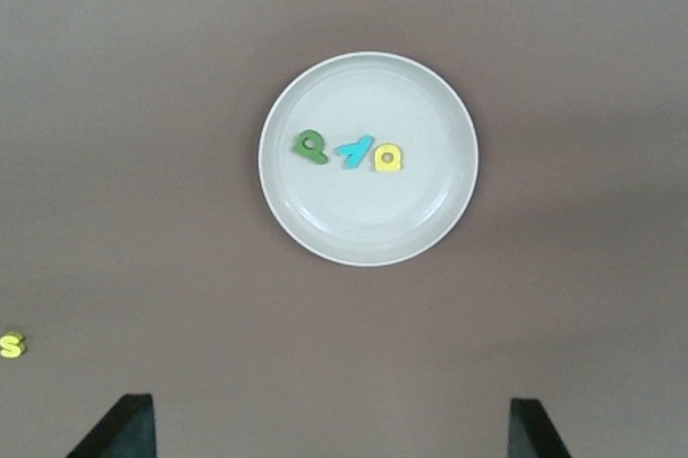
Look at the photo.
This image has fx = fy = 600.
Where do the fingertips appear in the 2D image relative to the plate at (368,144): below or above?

below

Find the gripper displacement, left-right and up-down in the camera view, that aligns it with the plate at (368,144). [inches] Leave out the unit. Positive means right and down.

[+0.2, -2.3]

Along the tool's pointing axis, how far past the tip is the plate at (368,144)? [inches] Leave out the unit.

15.8

